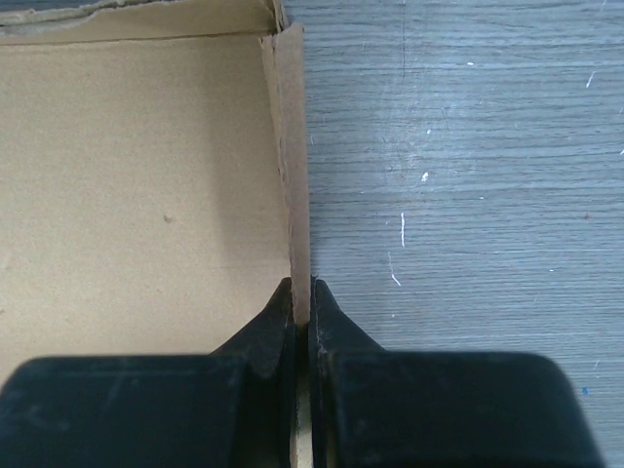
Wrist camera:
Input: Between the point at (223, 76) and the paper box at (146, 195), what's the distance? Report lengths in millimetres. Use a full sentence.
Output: The paper box at (146, 195) lies at a distance from the point at (223, 76) of about 55 millimetres.
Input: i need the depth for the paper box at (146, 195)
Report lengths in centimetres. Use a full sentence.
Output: The paper box at (146, 195) appears at a camera distance of 14.9 centimetres.
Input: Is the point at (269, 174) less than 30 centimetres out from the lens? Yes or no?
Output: Yes.
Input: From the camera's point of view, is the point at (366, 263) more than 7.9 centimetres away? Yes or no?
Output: Yes.
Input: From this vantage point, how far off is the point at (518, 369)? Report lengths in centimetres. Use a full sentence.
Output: In this image, the depth of the point at (518, 369) is roughly 3.3 centimetres.
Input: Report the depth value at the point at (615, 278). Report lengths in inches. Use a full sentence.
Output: Along the camera's viewing axis, the point at (615, 278) is 7.1 inches out.
